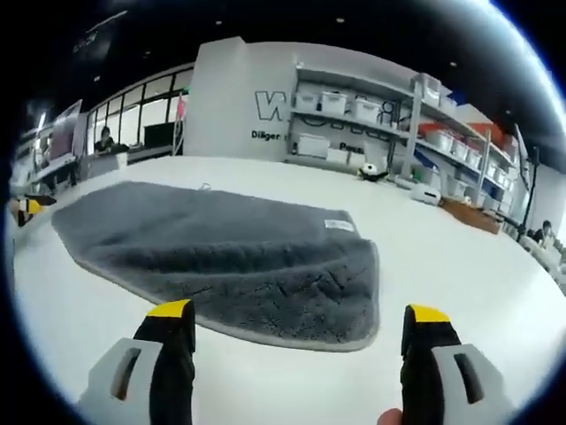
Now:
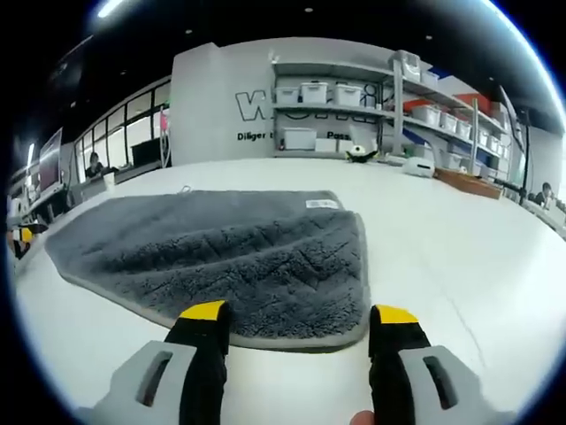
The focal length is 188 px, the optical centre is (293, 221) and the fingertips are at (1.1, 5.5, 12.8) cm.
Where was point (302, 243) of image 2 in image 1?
[331, 264]
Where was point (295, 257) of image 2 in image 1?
[325, 276]
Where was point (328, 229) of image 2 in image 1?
[351, 255]
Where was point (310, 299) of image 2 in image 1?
[335, 311]
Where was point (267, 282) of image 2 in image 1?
[300, 295]
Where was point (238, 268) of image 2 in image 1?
[276, 281]
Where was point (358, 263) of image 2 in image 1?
[373, 286]
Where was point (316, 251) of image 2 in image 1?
[341, 273]
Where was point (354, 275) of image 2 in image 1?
[369, 296]
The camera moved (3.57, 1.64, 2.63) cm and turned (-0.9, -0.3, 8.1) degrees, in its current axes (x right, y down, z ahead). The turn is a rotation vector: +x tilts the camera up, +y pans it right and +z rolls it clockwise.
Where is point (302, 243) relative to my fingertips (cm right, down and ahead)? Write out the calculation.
Same point in image 1: (331, 264)
Lens distortion: small
With the camera's turn undone = (331, 264) rotated by (0.9, 0.3, -8.1) degrees = (337, 255)
Disparity in x = 337 - 302 = 35 px
Pixels from centre = 337 - 293 = 44 px
Depth = (focal length * move right - pixels from centre * move ahead) / disparity = (188 * 3.57 - 44 * 2.63) / 35 = (671.16 - 115.72) / 35 = 555.44 / 35 = 15.9 cm
Right of the camera = (x - centre x) * depth / focal length = (302 - 293) * 15.9 / 188 = 0.8 cm
Down from the camera = (y - centre y) * depth / focal length = (243 - 221) * 15.9 / 188 = 1.9 cm
From the fingertips = (right, down, depth) - fingertips = (0.8, 1.9, 15.9) - (1.1, 5.5, 12.8) = (-0.3, -3.6, 3.1) cm
Between the fingers? no
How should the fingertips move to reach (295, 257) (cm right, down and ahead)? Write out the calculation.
Same point in image 1: (325, 276)
Lens distortion: small
With the camera's turn undone = (325, 276) rotated by (0.9, 0.3, -8.1) degrees = (333, 268)
Disparity in x = 333 - 295 = 38 px
Pixels from centre = 333 - 293 = 40 px
Depth = (focal length * move right - pixels from centre * move ahead) / disparity = (188 * 3.57 - 40 * 2.63) / 38 = (671.16 - 105.2) / 38 = 565.96 / 38 = 14.9 cm
Right of the camera = (x - centre x) * depth / focal length = (295 - 293) * 14.9 / 188 = 0.2 cm
Down from the camera = (y - centre y) * depth / focal length = (257 - 221) * 14.9 / 188 = 2.9 cm
From the fingertips = (right, down, depth) - fingertips = (0.2, 2.9, 14.9) - (1.1, 5.5, 12.8) = (-0.9, -2.6, 2.1) cm
Between the fingers? no
